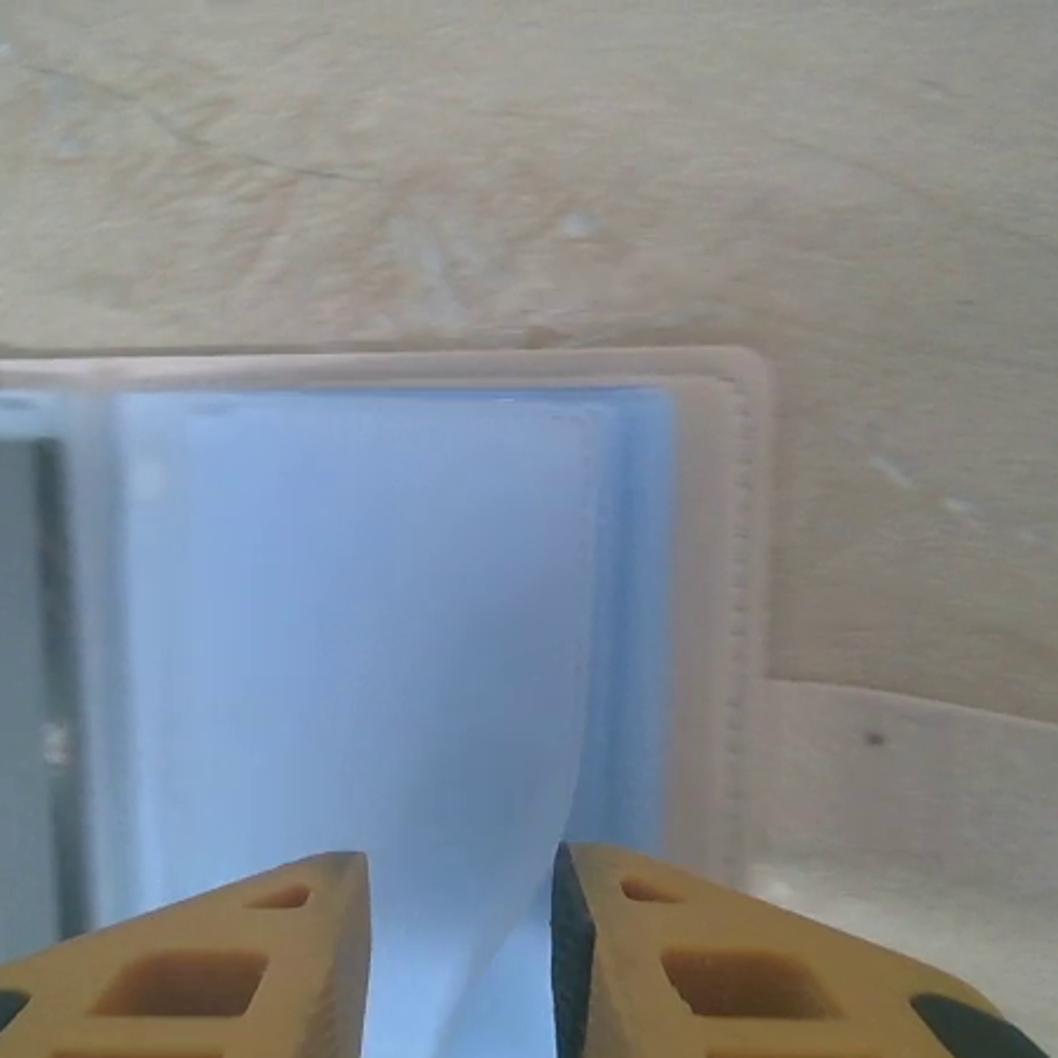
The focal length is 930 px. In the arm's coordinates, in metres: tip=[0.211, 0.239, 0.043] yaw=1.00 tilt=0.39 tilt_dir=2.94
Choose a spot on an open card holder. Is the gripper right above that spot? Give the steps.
Open card holder: pixel (423, 589)
Where the gripper would land: (499, 797)
Offset right in the picture ≈ -0.010 m
Offset up in the picture ≈ 0.027 m
Picture right, in the arm's axes = (cos(yaw), sin(yaw)) = (cos(1.00), sin(1.00)) = (0.540, 0.841)
Picture up, in the arm's axes = (-sin(yaw), cos(yaw)) = (-0.841, 0.540)
Move = offset right * picture right + offset up * picture up = -0.010 * (0.540, 0.841) + 0.027 * (-0.841, 0.540) = (-0.028, 0.006) m
Target = tip + move = (0.211, 0.239) + (-0.028, 0.006) = (0.183, 0.245) m
Length of the move = sqrt((-0.028)^2 + 0.006^2) = 0.029 m
Lined up (within 0.02 m)? 0.029 >= 0.02, so no
